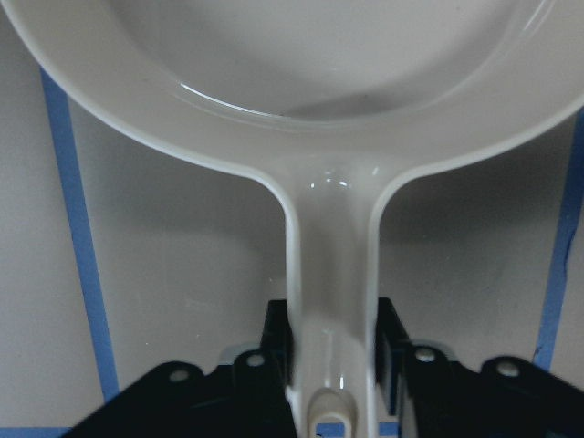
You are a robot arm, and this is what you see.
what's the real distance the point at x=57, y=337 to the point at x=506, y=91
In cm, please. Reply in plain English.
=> A straight line from the point at x=57, y=337 to the point at x=506, y=91 would be 24.2cm long.
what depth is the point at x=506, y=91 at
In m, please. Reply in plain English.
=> In camera coordinates, the point at x=506, y=91 has a depth of 0.163m.
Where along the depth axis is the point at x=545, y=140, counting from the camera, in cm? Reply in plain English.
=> From the viewpoint of this photo, the point at x=545, y=140 is 19.6cm away.
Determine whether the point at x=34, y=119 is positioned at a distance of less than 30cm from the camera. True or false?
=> true
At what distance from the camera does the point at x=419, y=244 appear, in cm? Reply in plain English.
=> The range from the camera to the point at x=419, y=244 is 21.0cm.
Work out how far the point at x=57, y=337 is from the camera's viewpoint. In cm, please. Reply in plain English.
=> In this image, the depth of the point at x=57, y=337 is roughly 22.4cm.
